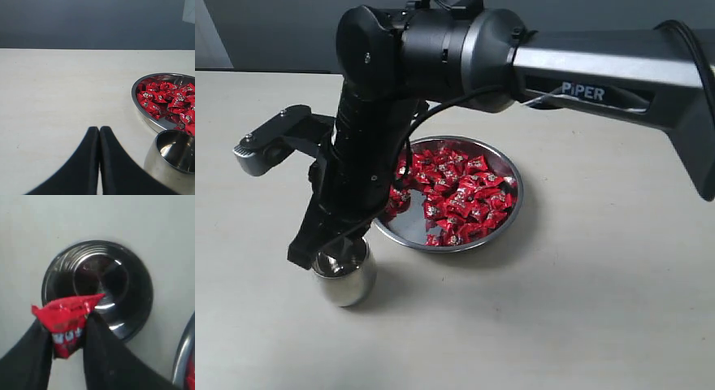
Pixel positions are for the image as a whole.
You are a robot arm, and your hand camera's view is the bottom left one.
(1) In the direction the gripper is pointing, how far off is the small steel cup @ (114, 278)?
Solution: Estimated 10.1 centimeters.
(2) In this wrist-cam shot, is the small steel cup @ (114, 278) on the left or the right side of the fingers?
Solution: Pretty sure it's right.
